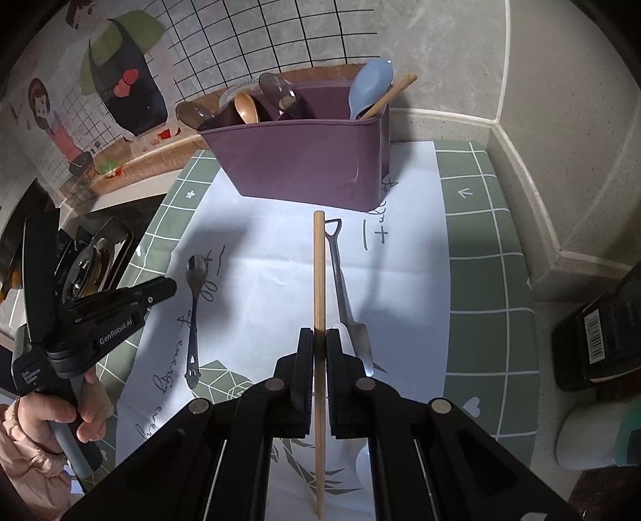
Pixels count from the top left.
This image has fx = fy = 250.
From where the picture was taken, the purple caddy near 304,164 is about 0.208 m away.
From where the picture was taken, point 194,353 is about 0.200 m away.
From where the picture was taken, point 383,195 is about 0.245 m away.
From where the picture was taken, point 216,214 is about 0.282 m away.
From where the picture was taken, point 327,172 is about 0.208 m away.
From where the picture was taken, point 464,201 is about 0.205 m away.
